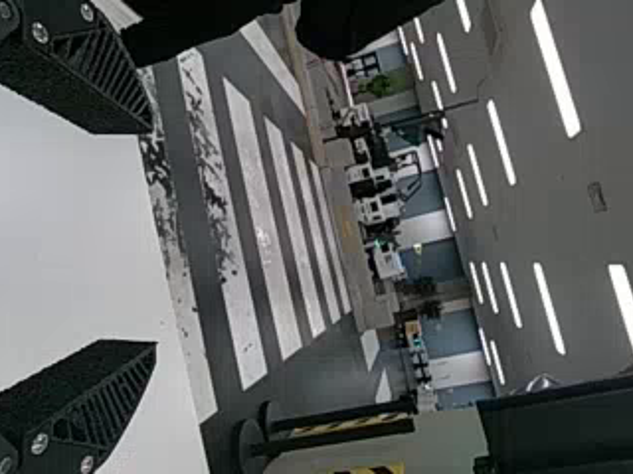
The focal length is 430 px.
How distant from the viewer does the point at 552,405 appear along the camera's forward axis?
1.357 meters

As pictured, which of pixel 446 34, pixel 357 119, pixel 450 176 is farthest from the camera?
pixel 450 176

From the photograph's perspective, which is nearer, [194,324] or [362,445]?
[194,324]

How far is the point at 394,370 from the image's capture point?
32.334 ft

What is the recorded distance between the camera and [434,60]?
993.2 centimetres

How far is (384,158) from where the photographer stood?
1023.8cm

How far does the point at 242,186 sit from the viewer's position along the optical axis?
3210 millimetres

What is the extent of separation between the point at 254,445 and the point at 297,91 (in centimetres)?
545.0

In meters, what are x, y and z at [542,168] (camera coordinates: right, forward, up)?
(2.559, 4.875, 0.774)

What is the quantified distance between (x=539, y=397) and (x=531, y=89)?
13.663 feet

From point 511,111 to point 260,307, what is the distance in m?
4.379

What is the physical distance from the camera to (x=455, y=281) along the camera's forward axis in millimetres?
14721

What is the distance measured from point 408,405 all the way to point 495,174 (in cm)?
554.1

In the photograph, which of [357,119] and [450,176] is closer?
[357,119]

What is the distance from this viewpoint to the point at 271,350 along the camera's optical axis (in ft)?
9.786

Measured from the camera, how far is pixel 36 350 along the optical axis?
378 mm

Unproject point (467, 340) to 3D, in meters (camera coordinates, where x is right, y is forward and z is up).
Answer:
(5.091, 14.548, -3.505)

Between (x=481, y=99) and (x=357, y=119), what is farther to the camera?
(x=357, y=119)

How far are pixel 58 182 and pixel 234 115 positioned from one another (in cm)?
311.3

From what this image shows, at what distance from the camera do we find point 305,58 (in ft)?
22.989

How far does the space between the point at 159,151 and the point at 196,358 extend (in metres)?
1.049

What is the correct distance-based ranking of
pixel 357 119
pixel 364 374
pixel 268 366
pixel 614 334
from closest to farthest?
pixel 268 366 < pixel 614 334 < pixel 364 374 < pixel 357 119

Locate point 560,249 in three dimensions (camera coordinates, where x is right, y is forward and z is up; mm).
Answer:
(2797, 4945, -147)
